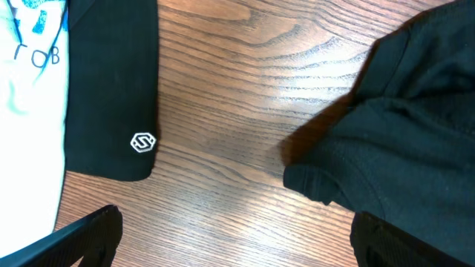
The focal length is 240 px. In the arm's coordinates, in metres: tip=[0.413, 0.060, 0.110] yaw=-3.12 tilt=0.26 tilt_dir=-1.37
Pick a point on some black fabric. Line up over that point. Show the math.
Black fabric: at (113, 24)
Spot straight below the gripper: (244, 147)
Offset right in the picture: about -0.105 m
Offset up in the picture: about 0.099 m
Picture right, in the arm's axes = (cos(yaw), sin(yaw)) = (cos(-3.12), sin(-3.12)) = (-1.000, -0.022)
Picture up, in the arm's axes = (-sin(yaw), cos(yaw)) = (0.022, -1.000)
Move = offset right * picture right + offset up * picture up = -0.105 * (-1.000, -0.022) + 0.099 * (0.022, -1.000) = (0.107, -0.097) m
Goal = tip + move = (0.413, 0.060) + (0.107, -0.097) = (0.520, -0.037) m
Distance to move = sqrt(0.107^2 + (-0.097)^2) = 0.144 m
Lined up before moving (within 0.02 m)? 0.144 >= 0.02, so no
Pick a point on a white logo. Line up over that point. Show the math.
White logo: at (142, 143)
Spot straight below the gripper: (244, 147)
Offset right in the picture: about -0.085 m
Offset up in the picture: about 0.005 m
Picture right, in the arm's axes = (cos(yaw), sin(yaw)) = (cos(-3.12), sin(-3.12)) = (-1.000, -0.022)
Picture up, in the arm's axes = (-sin(yaw), cos(yaw)) = (0.022, -1.000)
Move = offset right * picture right + offset up * picture up = -0.085 * (-1.000, -0.022) + 0.005 * (0.022, -1.000) = (0.085, -0.003) m
Goal = tip + move = (0.413, 0.060) + (0.085, -0.003) = (0.498, 0.057) m
Distance to move = sqrt(0.085^2 + (-0.003)^2) = 0.085 m
Lined up before moving (within 0.02 m)? 0.085 >= 0.02, so no
